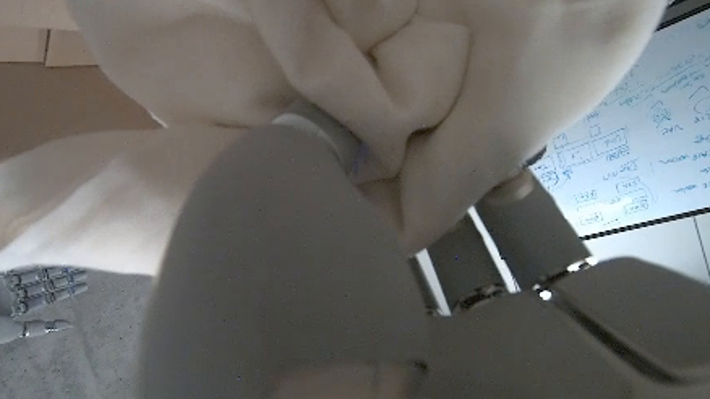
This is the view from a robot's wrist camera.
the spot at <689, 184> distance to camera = 1.72 metres
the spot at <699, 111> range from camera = 1.68 metres
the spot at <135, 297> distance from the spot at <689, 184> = 2.28 metres
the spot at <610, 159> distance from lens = 1.82 metres
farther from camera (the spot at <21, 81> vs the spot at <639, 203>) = the spot at <639, 203>
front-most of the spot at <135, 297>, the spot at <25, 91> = the spot at <25, 91>
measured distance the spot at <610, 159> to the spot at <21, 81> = 2.11 metres
